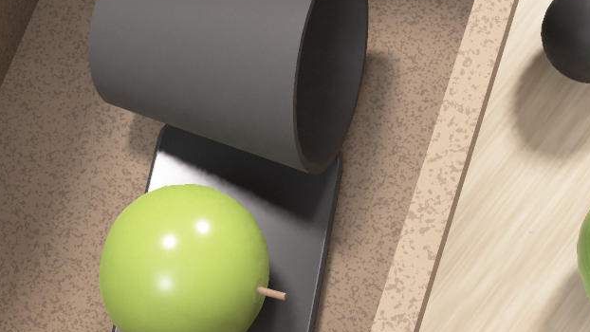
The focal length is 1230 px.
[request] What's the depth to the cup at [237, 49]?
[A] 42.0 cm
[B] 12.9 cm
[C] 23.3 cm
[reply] A
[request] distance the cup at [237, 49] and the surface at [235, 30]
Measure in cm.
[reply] 0.7 cm
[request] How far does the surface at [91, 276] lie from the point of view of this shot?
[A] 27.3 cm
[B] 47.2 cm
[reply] B
